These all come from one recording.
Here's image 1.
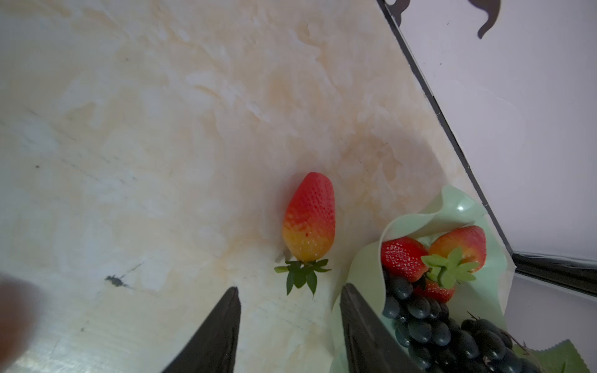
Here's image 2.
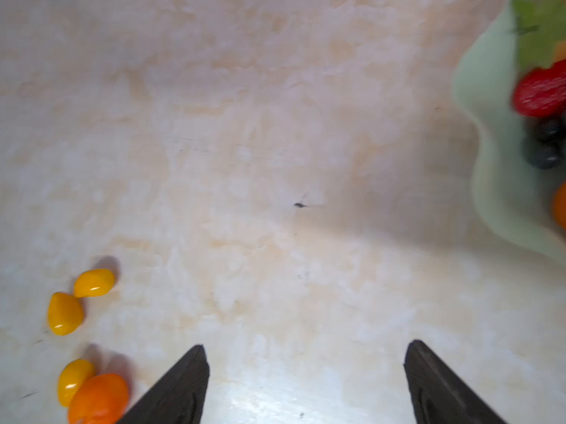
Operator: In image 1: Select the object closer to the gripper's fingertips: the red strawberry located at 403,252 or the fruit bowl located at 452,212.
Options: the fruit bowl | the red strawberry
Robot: the red strawberry
